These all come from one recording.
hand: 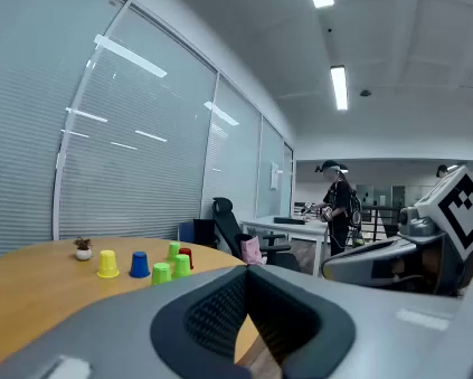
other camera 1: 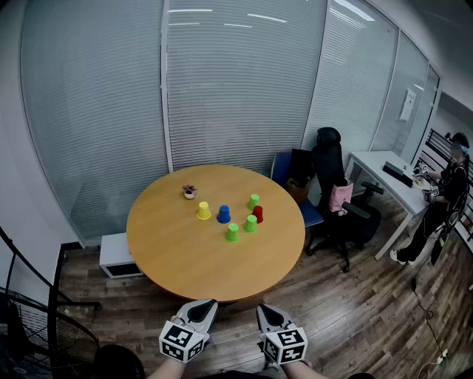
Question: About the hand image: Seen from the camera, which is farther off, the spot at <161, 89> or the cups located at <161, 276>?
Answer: spot at <161, 89>

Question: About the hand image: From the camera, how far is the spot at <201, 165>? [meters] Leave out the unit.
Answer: 1.54

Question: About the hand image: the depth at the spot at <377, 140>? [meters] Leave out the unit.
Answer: 3.35

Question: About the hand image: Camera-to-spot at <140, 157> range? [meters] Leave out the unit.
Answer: 1.06

